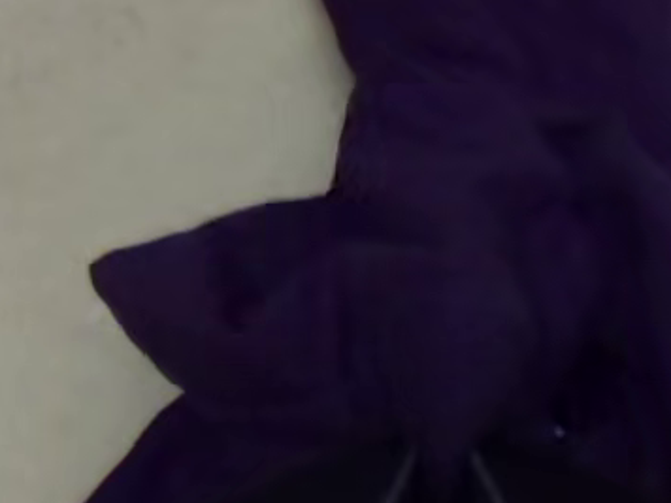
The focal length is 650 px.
Query: Please report the distance between the lens and pixel x=253, y=63. No need to be exact. Spell it out.
Result: twenty-four centimetres
Query: Pixel x=621, y=46 to pixel x=38, y=275, how far? No need to be exact. Spell it out.
Result: twenty-two centimetres
Query: From this vantage point, how far off is pixel x=457, y=51? No need to be exact. Spell it out.
Result: twenty centimetres
